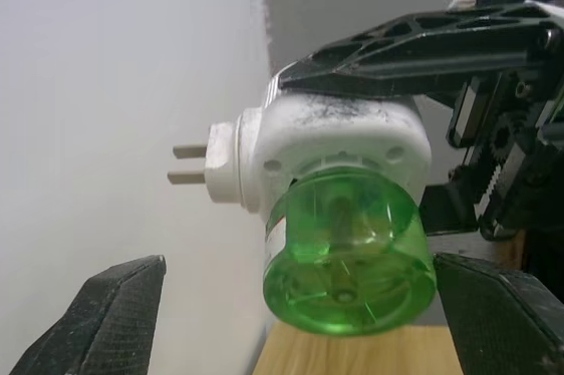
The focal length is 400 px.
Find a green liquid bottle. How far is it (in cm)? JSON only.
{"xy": [349, 272], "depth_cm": 9.4}
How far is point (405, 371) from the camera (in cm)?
44.0
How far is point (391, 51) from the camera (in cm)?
9.4
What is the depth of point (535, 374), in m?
0.064
